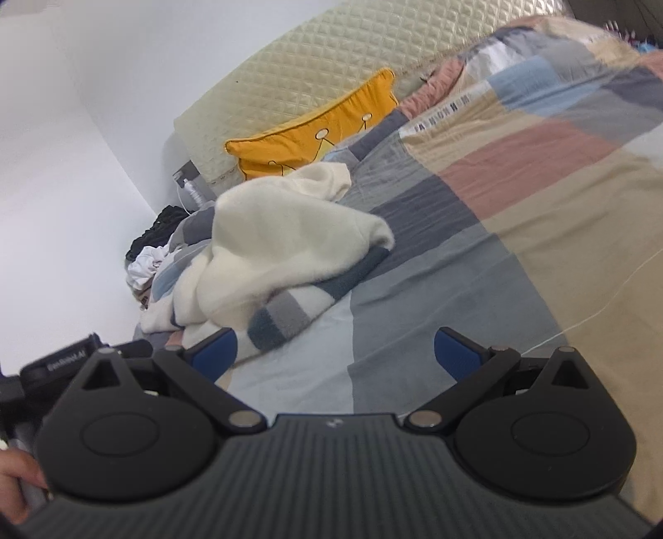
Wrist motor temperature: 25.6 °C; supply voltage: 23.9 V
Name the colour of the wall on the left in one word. White
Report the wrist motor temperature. The wrist motor temperature is 25.6 °C.
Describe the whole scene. A black two-fingered gripper with dark blue pads is held open over a bed covered in patchwork-patterned bedding. A crumpled cream-coloured fabric item lies on the bed, with a yellow cushion-like item against the quilted headboard behind it. Another gripper device and part of a hand are visible at the left, near a plain white wall.
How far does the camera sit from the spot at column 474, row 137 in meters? approximately 0.488 metres
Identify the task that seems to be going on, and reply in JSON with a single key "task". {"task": "tidying or folding fabric items on a bed"}
